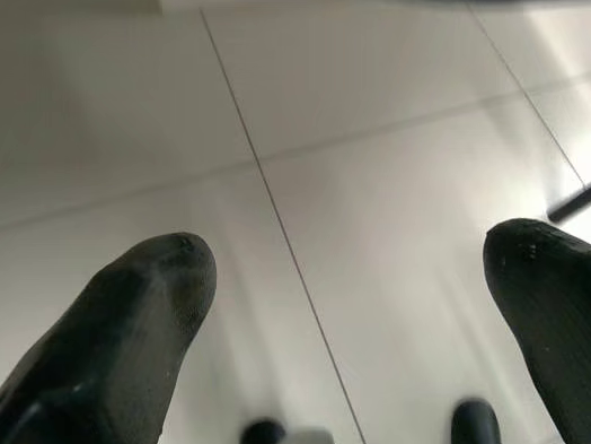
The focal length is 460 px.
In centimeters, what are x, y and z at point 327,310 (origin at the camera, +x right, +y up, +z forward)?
(4.8, -13.1, 68.4)

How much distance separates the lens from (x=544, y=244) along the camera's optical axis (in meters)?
0.081

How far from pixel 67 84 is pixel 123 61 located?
0.113 metres

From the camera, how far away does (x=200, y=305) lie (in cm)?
9.5

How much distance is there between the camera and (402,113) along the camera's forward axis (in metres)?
0.844

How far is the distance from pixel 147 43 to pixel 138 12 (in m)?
0.075

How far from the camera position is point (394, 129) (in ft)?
2.735

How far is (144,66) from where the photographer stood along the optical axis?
2.820ft

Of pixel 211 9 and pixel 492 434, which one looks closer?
pixel 492 434

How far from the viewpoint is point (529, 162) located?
824 mm

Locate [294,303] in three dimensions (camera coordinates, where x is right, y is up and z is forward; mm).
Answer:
(0, -120, 683)

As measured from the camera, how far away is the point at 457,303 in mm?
716

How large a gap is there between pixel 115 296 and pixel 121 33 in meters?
0.944

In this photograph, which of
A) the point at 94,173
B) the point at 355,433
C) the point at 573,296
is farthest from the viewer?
the point at 94,173

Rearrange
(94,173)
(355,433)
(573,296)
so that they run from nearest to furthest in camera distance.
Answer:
(573,296) → (355,433) → (94,173)

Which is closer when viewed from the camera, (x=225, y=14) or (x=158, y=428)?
(x=158, y=428)

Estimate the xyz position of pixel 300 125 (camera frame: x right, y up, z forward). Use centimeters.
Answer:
(1.0, 17.3, 82.2)

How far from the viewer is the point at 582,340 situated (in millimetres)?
68

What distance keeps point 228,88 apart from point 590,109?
2.305ft

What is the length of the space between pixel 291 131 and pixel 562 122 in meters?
0.520

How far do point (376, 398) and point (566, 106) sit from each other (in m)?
0.669

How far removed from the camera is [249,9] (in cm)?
90.3

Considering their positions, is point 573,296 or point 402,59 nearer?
point 573,296
